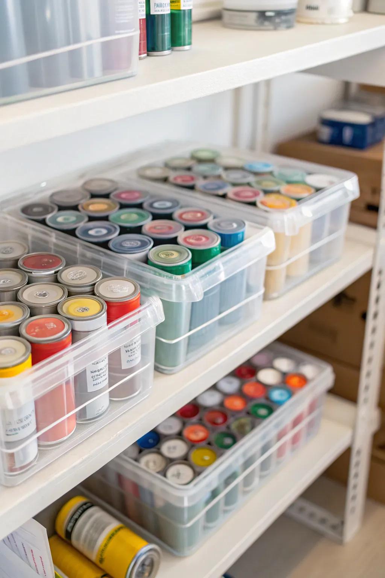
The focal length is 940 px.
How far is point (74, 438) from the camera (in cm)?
117.0
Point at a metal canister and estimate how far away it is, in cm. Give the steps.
Pixel: (62, 393)
Opposite edges: (44, 315), (58, 442)
Size in pixels = √((58 - 44)² + (442 - 315)²) = 128 px
Real size ≈ 15.3 cm
Depth = focal length × real size / size in pixels = 940 × 15.3 / 128 = 112.4 cm
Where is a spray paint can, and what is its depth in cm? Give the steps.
Pixel: (97, 370)
Opposite edges: (82, 295), (94, 419)
Size in pixels = √((94 - 82)² + (419 - 295)²) = 125 px
Real size ≈ 15.4 cm
Depth = focal length × real size / size in pixels = 940 × 15.4 / 125 = 115.8 cm
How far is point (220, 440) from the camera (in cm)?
160.9
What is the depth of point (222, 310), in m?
1.378
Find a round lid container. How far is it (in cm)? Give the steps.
Pixel: (46, 329)
Opposite edges: (20, 330), (70, 326)
Size in pixels = √((70 - 20)² + (330 - 326)²) = 50 px
Real size ≈ 6.0 cm
Depth = focal length × real size / size in pixels = 940 × 6.0 / 50 = 112.8 cm
